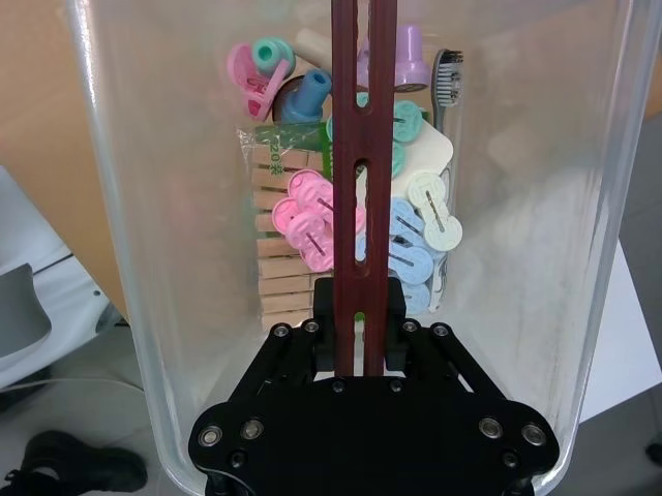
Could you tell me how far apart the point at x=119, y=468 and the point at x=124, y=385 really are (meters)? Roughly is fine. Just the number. 0.22
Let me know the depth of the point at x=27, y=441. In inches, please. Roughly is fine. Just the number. 41
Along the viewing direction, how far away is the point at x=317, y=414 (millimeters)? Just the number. 113
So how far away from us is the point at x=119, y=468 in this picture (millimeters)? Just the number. 1042
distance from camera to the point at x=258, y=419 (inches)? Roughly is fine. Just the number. 4
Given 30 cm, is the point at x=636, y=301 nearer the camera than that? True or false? False
